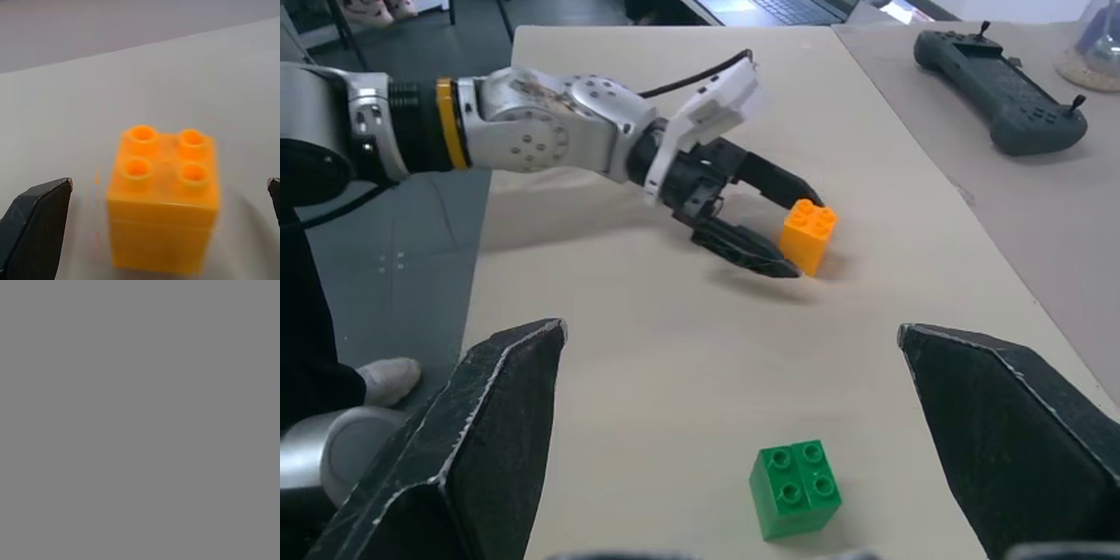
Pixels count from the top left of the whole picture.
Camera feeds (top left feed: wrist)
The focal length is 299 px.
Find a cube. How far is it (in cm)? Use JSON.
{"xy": [163, 199], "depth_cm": 8.2}
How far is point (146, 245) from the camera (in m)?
0.094
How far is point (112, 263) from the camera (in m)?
0.103
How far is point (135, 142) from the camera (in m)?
0.093
